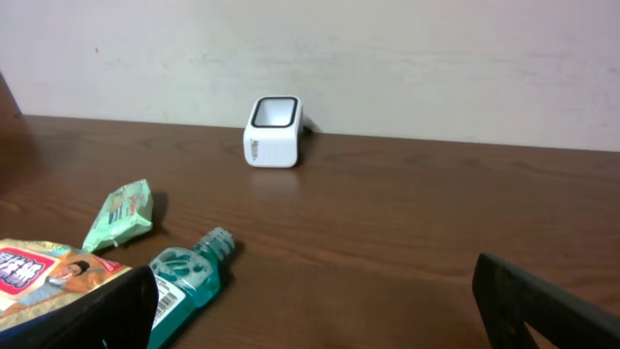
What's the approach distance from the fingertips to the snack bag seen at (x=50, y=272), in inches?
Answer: 6.0 in
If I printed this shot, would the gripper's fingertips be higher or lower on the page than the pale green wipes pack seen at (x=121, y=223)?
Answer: lower
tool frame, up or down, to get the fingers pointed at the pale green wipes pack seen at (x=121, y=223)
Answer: down
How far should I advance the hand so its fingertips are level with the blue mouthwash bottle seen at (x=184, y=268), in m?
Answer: 0.149 m
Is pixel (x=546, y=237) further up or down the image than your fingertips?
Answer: up
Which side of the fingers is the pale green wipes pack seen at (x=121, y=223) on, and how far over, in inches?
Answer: 8.6 in to the left
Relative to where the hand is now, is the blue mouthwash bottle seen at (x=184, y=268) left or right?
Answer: left
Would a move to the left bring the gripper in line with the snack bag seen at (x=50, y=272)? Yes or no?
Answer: yes
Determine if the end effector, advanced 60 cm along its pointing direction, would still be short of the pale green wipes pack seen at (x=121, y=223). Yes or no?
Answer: no
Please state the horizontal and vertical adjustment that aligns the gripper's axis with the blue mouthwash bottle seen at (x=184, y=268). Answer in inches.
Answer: 4.4 in to the left; 4.9 in down
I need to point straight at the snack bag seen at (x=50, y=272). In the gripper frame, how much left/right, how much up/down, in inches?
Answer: 9.5 in to the left; 5.3 in down
